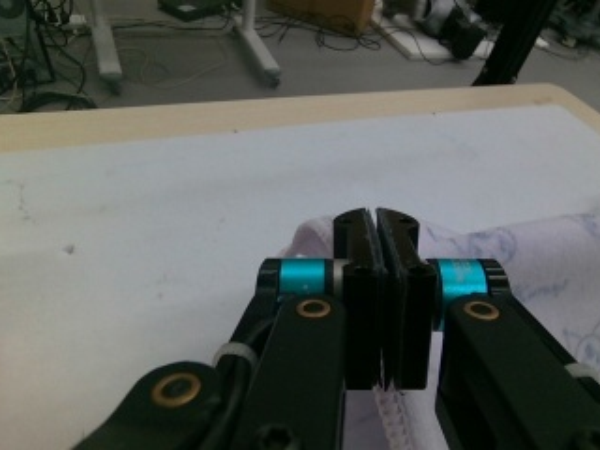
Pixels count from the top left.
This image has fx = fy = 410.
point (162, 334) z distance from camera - 20 centimeters.
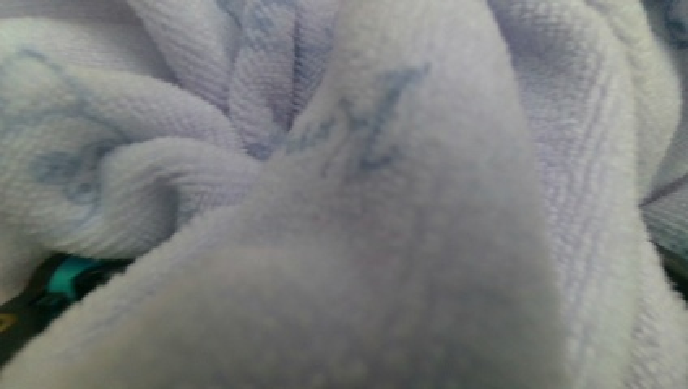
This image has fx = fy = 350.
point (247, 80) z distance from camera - 8 centimeters.
